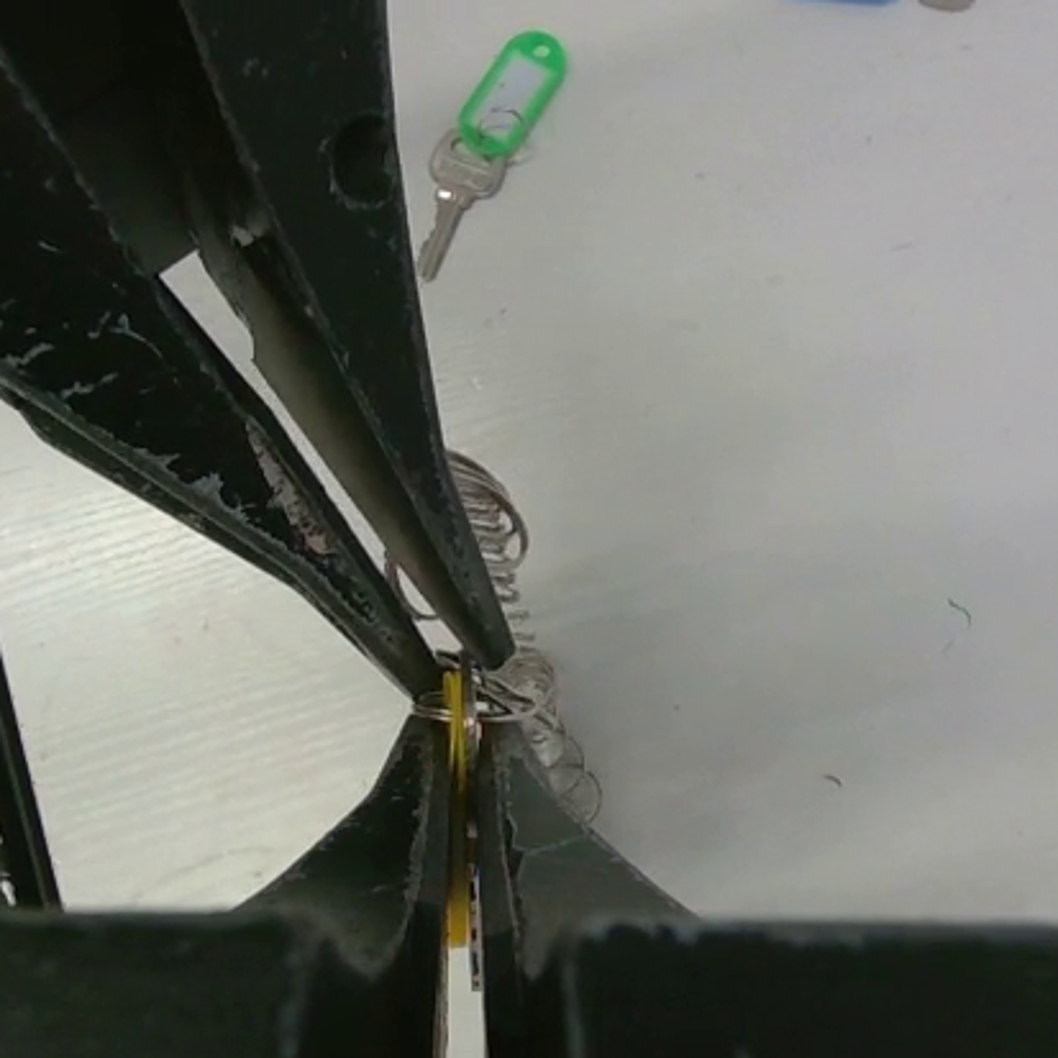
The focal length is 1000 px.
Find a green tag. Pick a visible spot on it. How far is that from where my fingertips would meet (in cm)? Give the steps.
Where the fingertips would meet: at (469, 731), depth ≈ 14.9 cm
Green tag: at (523, 78), depth ≈ 33.5 cm
Ahead = object depth − fingertip depth = 33.5 − 14.9 = 18.6 cm
Right of the fingertips ≈ 1.6 cm
Down from the fingertips ≈ -19.9 cm
Straight-line distance = √(ahead² + right² + down²) = √(18.6² + 1.6² + (-19.9)²) = 27.3 cm
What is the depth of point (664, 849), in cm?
31.7
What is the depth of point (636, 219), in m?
0.332
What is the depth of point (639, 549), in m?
0.324
